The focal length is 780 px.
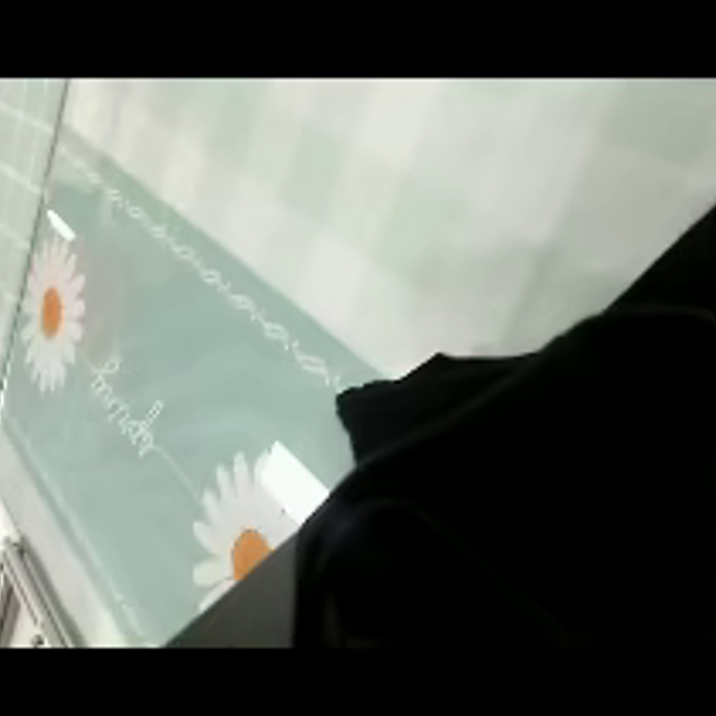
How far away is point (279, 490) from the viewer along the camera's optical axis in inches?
15.82

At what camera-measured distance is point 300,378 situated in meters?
0.392

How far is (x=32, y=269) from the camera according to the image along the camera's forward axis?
657mm

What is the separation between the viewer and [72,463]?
0.592 meters

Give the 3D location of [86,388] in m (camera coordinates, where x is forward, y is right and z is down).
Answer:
(0.577, -0.206, 0.023)

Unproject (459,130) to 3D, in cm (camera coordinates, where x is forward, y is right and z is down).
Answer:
(32.0, 4.0, -9.0)

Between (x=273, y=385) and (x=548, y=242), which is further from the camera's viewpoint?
(x=273, y=385)

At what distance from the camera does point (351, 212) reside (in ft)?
1.200

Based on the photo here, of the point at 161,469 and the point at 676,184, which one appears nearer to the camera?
the point at 676,184

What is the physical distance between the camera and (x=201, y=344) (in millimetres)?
461

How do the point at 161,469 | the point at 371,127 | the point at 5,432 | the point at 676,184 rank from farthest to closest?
the point at 5,432
the point at 161,469
the point at 371,127
the point at 676,184

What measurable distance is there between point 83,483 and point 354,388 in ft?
1.021

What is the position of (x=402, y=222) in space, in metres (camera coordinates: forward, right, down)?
(0.342, 0.019, -0.058)

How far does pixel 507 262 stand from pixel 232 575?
0.241m

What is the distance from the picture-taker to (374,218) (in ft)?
1.161

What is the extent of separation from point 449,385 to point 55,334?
0.422 metres

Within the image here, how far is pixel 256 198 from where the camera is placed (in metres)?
0.421

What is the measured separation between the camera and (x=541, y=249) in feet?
0.955

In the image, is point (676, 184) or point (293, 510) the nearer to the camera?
point (676, 184)

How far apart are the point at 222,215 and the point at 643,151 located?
250 millimetres

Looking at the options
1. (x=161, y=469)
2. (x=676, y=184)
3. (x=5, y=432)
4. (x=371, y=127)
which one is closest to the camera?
(x=676, y=184)

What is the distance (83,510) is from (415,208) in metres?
0.379

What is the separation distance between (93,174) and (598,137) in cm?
41.1
